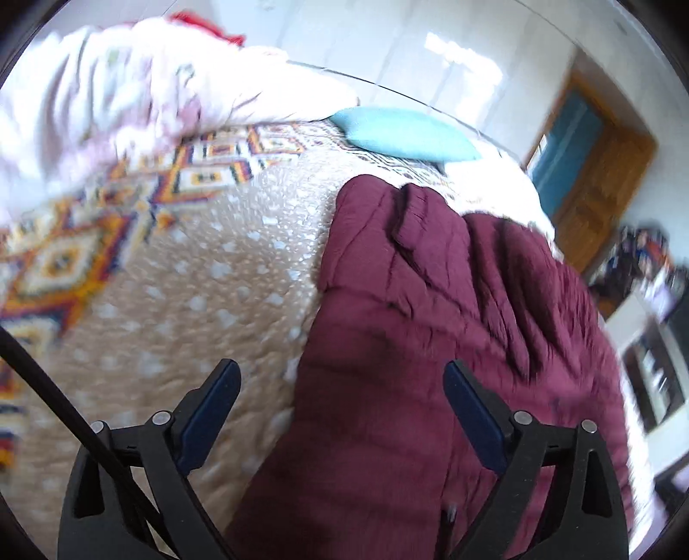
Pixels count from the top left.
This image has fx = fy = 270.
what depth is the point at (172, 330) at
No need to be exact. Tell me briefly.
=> Relative to the camera, the point at (172, 330) sits at a depth of 6 in.
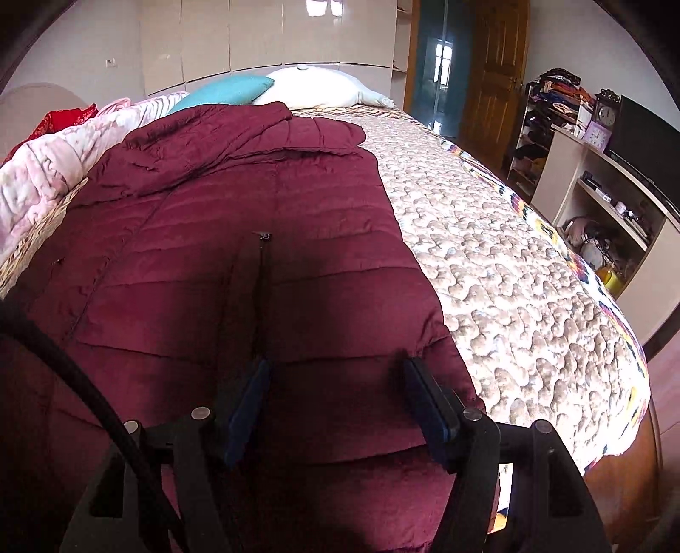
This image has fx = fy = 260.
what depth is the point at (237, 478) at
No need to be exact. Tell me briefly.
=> Relative to the camera, the point at (237, 478) sits at a depth of 3 in.
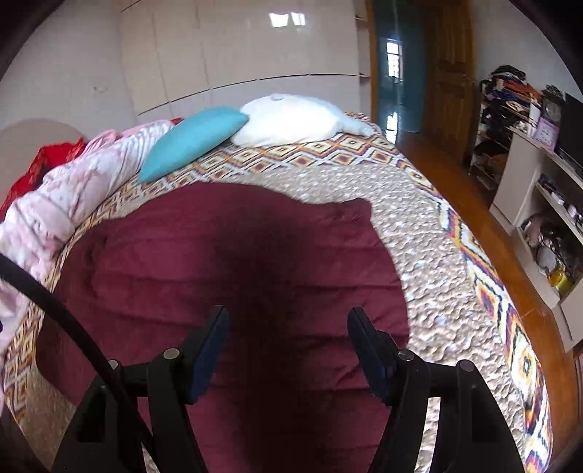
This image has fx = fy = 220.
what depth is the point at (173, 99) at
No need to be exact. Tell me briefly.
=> Relative to the camera, the point at (173, 99) sits at a depth of 59 in.
